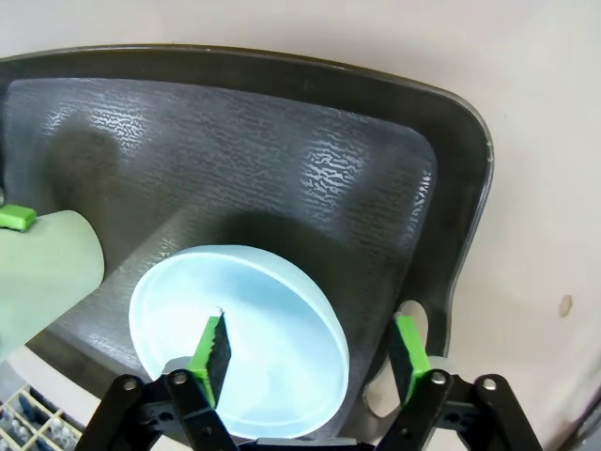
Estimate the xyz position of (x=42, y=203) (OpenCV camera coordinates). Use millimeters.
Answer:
(-213, -24, 223)

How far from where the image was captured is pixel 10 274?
0.132 metres

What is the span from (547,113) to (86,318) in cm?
36.0

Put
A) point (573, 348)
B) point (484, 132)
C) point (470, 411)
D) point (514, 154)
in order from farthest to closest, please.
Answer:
point (573, 348), point (514, 154), point (484, 132), point (470, 411)

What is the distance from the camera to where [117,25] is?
0.555ft

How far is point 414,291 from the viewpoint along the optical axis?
17.0cm

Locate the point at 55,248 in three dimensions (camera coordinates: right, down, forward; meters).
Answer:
(-0.153, 0.010, 0.174)

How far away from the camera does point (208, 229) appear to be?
19.4 cm

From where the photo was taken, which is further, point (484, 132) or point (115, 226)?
point (115, 226)

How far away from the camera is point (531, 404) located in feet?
0.620

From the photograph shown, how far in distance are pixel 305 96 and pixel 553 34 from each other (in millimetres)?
140

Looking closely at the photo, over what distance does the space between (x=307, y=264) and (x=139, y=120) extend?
132 millimetres

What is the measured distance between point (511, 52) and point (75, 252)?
0.924 feet

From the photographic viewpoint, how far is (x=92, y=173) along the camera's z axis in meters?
0.202

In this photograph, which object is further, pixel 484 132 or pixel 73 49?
pixel 73 49

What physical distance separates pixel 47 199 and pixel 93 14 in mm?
147

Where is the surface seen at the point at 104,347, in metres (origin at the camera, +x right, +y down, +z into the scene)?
(-0.173, 0.101, 0.254)

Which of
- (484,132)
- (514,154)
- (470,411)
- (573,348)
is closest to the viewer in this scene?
(470,411)

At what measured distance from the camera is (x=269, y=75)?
14.5 centimetres

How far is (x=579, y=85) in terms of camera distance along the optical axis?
0.125 m

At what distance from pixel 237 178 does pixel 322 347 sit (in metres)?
0.097

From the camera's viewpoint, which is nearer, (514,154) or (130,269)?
(514,154)

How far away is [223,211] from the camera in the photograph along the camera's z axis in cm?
18.8
